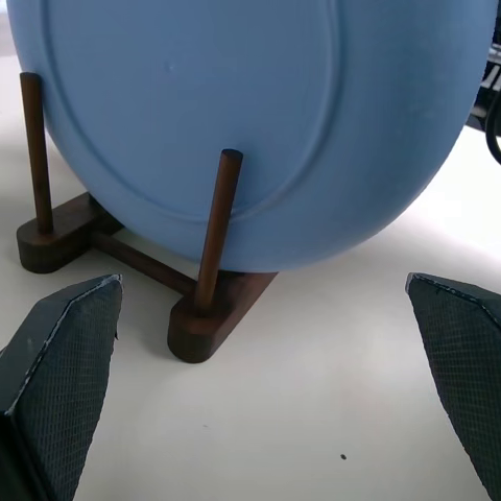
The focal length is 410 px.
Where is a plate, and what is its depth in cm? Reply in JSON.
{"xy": [342, 98], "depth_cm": 12.4}
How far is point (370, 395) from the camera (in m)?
0.20
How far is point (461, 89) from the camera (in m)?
0.12
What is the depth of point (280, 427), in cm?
17.5
